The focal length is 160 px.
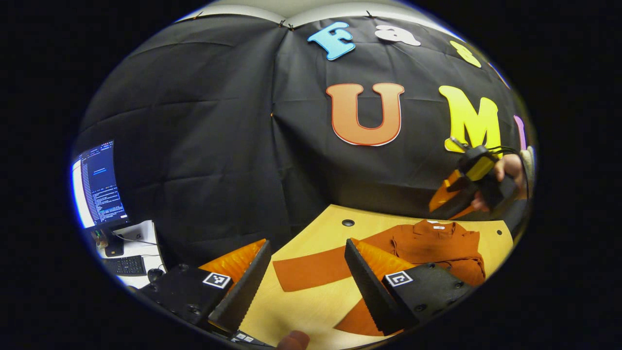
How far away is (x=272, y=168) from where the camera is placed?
28.11 inches

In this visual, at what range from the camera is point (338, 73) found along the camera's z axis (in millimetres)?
540

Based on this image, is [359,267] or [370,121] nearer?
[359,267]

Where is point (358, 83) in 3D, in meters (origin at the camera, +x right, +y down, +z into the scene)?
(0.203, -0.452, 0.517)

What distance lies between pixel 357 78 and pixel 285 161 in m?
0.553

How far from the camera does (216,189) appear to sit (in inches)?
22.73

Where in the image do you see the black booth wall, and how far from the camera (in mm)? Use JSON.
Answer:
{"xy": [218, 146], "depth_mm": 544}

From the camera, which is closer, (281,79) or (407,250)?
(407,250)

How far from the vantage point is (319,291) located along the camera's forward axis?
272mm

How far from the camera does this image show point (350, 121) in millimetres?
575

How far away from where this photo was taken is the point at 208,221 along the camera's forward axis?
56.9cm

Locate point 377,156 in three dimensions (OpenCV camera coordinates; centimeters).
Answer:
(26.6, -9.5, 56.5)

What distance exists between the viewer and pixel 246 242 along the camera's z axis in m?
0.680

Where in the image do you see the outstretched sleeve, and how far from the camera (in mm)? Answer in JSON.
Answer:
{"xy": [311, 270], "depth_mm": 345}

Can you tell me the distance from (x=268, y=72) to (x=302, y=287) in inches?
36.72

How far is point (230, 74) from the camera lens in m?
0.465

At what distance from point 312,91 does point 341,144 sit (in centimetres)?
30.8

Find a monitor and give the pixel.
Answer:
[97, 184]

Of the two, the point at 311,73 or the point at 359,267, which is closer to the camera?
the point at 359,267

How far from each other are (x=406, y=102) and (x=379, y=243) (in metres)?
0.593
